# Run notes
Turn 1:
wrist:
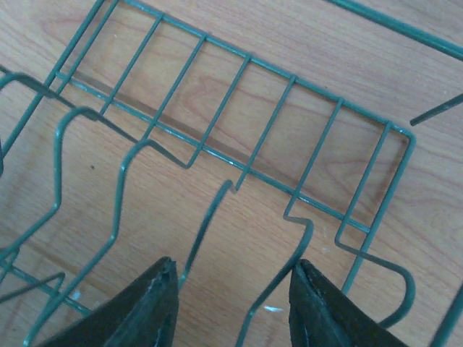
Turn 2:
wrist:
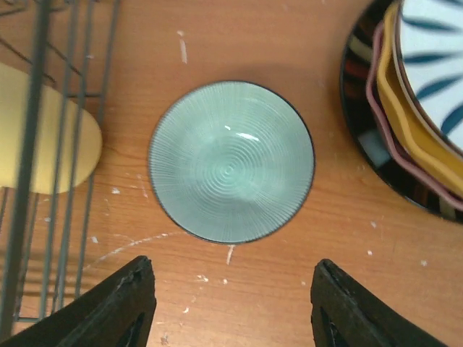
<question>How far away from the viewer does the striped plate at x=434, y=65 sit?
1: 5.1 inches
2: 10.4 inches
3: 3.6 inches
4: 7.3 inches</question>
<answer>4</answer>
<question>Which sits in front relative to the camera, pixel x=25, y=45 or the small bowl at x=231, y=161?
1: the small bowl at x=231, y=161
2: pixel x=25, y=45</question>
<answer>1</answer>
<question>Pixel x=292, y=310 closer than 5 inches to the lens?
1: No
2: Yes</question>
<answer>1</answer>
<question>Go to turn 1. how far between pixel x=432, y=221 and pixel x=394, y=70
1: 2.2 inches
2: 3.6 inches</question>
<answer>2</answer>
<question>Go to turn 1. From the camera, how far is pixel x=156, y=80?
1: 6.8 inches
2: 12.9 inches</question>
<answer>1</answer>
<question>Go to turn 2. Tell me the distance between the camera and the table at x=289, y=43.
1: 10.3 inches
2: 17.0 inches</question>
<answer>1</answer>
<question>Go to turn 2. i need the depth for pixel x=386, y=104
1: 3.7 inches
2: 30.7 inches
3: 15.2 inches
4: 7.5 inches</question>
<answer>4</answer>
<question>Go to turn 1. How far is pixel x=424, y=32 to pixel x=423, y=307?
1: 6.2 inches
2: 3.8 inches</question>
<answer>1</answer>
